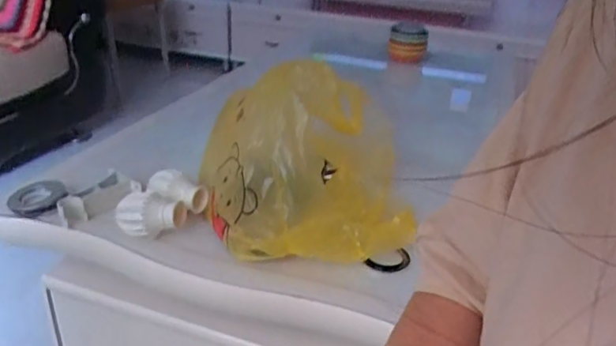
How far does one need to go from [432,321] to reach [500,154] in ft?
0.41

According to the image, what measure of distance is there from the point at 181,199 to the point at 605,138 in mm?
560

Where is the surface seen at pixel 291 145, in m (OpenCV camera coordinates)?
(-0.018, -0.031, 0.601)

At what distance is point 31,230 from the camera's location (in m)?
0.73

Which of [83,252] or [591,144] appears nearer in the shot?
[591,144]

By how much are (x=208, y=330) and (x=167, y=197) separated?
192mm

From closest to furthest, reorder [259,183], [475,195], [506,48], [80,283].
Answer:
[475,195], [259,183], [80,283], [506,48]

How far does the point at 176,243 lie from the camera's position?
0.68 metres

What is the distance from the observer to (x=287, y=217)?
1.966ft

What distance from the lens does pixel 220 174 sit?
66.4 cm

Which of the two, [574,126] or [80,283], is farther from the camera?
[80,283]

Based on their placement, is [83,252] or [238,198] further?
[83,252]

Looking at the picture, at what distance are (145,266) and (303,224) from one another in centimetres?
21.9

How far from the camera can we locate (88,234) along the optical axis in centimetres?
69.8

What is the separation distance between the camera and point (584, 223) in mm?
244

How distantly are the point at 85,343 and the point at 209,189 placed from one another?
361 mm

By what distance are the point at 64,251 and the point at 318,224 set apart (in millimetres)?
376

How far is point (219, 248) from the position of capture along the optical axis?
67.9 centimetres

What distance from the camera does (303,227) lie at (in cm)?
60.5

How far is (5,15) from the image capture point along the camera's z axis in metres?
1.90

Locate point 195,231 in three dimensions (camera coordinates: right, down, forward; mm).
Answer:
(-150, 77, 700)

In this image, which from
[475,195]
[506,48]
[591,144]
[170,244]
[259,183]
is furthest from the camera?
[506,48]

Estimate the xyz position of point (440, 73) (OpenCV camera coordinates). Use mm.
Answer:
(688, -520, 2741)
